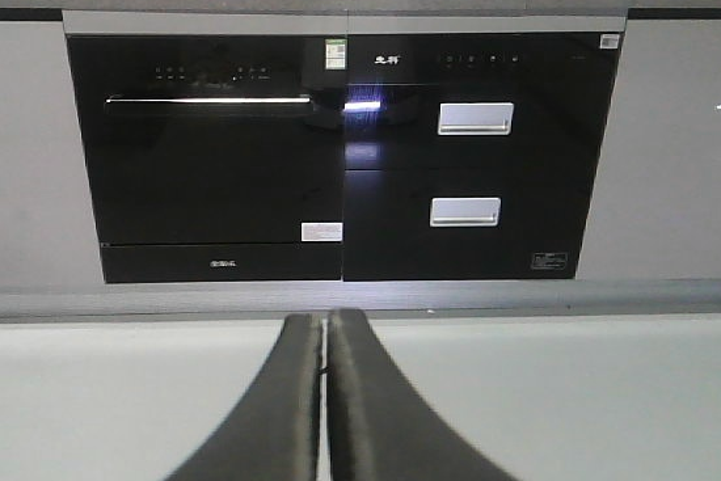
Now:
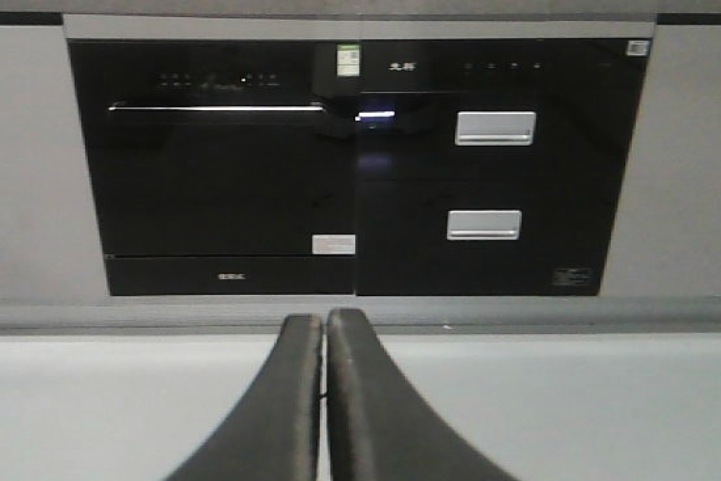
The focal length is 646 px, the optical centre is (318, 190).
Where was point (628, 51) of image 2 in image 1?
[601, 45]
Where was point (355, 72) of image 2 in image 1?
[342, 65]
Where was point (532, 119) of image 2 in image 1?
[510, 110]
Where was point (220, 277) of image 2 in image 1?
[213, 264]
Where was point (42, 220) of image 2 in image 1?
[41, 210]
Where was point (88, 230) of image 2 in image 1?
[86, 218]
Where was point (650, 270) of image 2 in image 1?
[625, 255]
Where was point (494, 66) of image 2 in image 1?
[474, 59]
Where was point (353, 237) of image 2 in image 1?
[340, 225]
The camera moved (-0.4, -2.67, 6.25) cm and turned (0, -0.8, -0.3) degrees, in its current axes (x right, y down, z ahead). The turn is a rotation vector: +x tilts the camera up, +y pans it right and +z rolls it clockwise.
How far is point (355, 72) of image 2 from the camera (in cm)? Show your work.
In image 1: (342, 65)
Lens distortion: small
Without the rotation = (342, 65) rotated by (0, 0.8, 0.3) degrees = (352, 65)
Parallax in y = 65 − 72 = -7 px, too small to triangulate
Depth ≈ 133.1 cm
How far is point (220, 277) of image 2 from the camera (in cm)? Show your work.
In image 1: (213, 264)
Lens distortion: small
Without the rotation = (213, 264) rotated by (0, 0.8, 0.3) degrees = (222, 263)
Parallax in y = 263 − 277 = -14 px
Pixels from centre = 263 − 190 = 73 px
Depth = (focal length × move down − pixels from centre × move ahead) ÷ parallax = (646 × (-2.67) − 73 × 6.25) ÷ (-14) = (-1724.82 − 456.25) ÷ (-14) = -2181.07 ÷ (-14) = 155.8 cm
